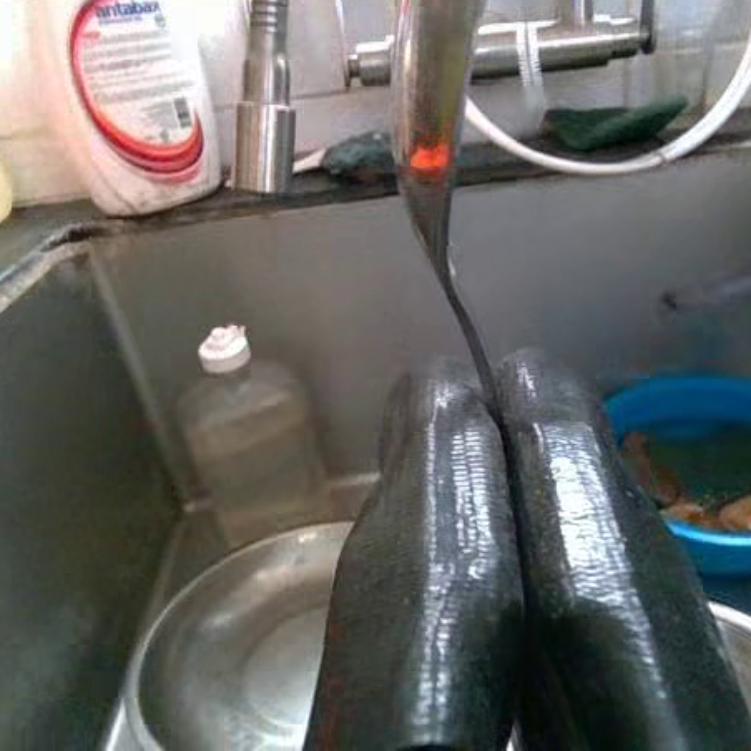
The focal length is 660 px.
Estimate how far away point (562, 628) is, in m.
0.06
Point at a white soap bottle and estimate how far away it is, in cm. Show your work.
Position in the image: (128, 103)
Endpoints: (48, 96), (200, 60)
Size in pixels = √((200 − 48)² + (96 − 60)²) = 156 px
True size ≈ 8.8 cm
Distance = focal length × true size / size in pixels = 660 × 8.8 / 156 = 37.2 cm
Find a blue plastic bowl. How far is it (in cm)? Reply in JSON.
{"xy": [705, 402], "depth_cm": 48.0}
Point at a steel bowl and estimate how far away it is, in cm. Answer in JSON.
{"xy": [225, 668], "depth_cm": 36.1}
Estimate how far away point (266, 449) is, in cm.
41.0
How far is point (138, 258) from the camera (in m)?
0.41
